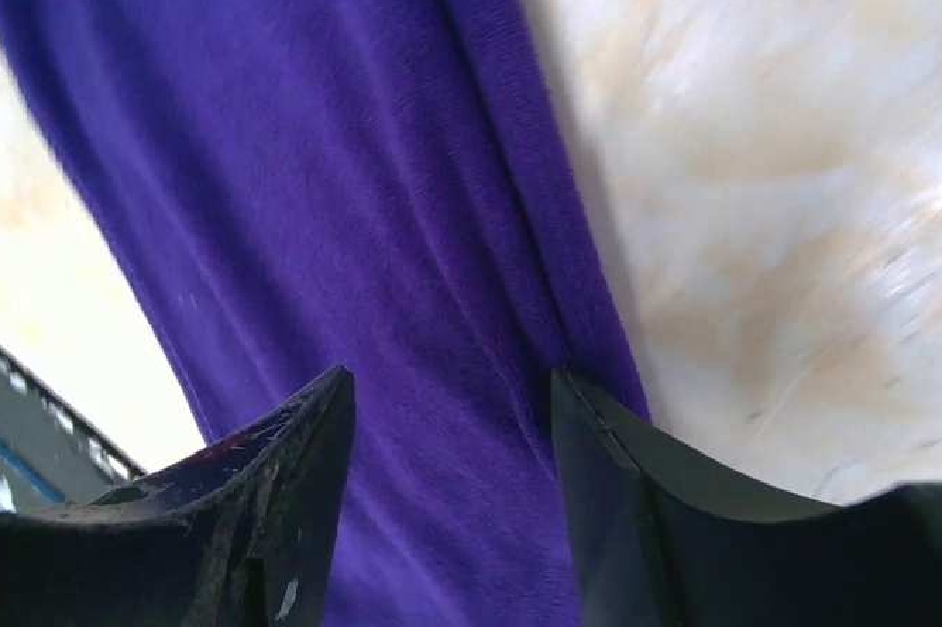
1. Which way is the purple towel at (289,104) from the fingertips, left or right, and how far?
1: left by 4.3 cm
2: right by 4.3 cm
1
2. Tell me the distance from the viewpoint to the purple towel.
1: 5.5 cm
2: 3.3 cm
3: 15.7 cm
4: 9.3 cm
3
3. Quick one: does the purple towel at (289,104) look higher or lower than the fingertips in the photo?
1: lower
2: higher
2
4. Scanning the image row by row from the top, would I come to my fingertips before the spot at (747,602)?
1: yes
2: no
1
